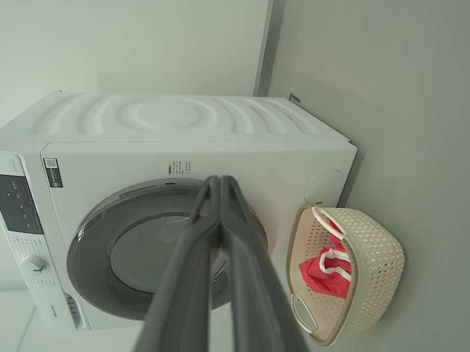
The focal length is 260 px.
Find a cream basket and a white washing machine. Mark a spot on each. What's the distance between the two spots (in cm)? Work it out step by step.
Cream basket: at (342, 316), depth ≈ 48.0 cm
White washing machine: at (98, 163), depth ≈ 52.5 cm
Offset across the image ≈ 55.5 cm
Depth offset = 52.5 - 48.0 = 4.5 cm
Distance = √(offset across the image² + depth offset²) = √(55.5² + 4.5²) = 55.7 cm
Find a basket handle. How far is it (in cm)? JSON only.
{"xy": [318, 210], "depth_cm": 57.4}
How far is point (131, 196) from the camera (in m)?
0.539
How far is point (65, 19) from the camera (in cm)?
90.6
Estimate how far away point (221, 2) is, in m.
0.928
